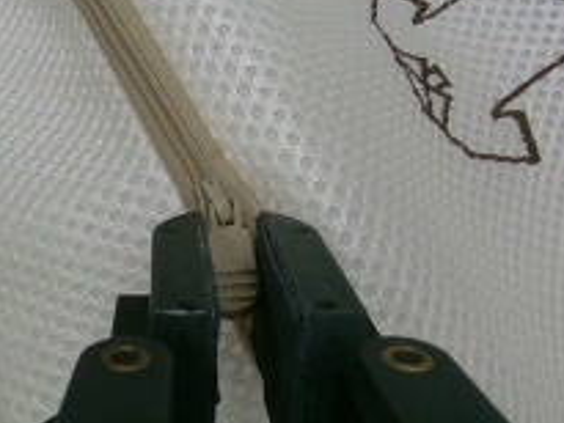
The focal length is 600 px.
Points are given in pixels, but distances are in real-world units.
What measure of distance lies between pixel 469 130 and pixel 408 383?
113 millimetres

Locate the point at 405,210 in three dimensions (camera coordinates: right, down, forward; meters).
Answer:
(0.024, 0.000, 0.128)

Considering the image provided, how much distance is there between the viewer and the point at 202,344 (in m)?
0.075

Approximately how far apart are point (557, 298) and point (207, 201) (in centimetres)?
9.5

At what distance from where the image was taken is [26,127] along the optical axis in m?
0.138

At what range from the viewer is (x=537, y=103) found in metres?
0.171

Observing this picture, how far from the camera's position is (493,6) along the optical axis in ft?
0.594

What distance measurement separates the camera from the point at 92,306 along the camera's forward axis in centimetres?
10.9

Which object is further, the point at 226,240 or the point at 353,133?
the point at 353,133

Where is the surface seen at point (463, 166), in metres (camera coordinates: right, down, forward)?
(0.045, -0.011, 0.162)

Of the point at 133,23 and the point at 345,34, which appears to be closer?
the point at 133,23

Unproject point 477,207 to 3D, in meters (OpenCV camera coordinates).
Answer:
(0.047, -0.001, 0.159)

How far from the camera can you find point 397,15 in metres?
0.179

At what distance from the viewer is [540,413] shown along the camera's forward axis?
0.131 m

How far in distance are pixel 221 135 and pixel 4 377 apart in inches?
2.50

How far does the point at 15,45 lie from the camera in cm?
15.7

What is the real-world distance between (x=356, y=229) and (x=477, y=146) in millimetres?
69

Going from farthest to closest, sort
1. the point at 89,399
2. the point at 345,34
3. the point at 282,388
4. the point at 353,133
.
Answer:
1. the point at 345,34
2. the point at 353,133
3. the point at 282,388
4. the point at 89,399

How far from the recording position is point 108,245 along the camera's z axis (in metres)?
0.113

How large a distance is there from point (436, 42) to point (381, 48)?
0.017 metres

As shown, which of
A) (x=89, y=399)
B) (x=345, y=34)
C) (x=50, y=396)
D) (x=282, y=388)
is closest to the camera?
(x=89, y=399)

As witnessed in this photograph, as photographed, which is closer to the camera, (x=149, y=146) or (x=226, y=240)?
(x=226, y=240)

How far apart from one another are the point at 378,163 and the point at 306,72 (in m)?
0.024
